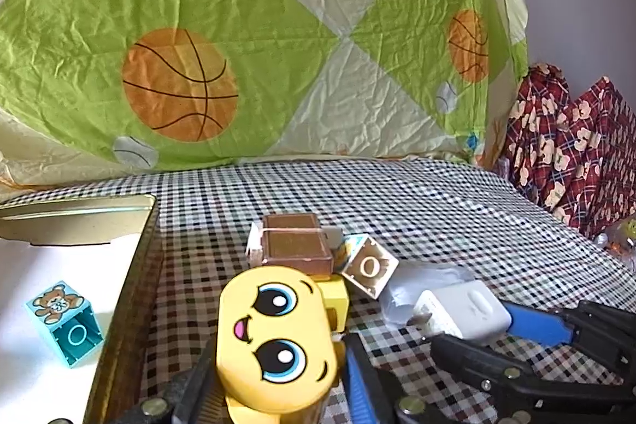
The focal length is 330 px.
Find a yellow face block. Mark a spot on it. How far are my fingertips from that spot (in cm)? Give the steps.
Where the fingertips would meet: at (282, 345), depth ≈ 13.1 cm
Yellow face block: at (273, 349), depth ≈ 10.3 cm
Forward = object depth − fingertip depth = 10.3 − 13.1 = -2.8 cm
Right of the fingertips ≈ -0.3 cm
Down from the fingertips ≈ -0.6 cm
Total distance = √(forward² + right² + down²) = √((-2.8)² + (-0.3)² + (-0.6)²) = 2.9 cm
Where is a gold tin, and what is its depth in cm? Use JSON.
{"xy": [118, 322], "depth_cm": 13.9}
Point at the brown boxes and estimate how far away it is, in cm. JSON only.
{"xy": [293, 247], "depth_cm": 21.0}
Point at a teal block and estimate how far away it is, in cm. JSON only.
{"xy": [66, 324], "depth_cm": 15.2}
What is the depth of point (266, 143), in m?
0.469
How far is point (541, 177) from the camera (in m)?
0.636
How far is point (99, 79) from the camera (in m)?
0.324
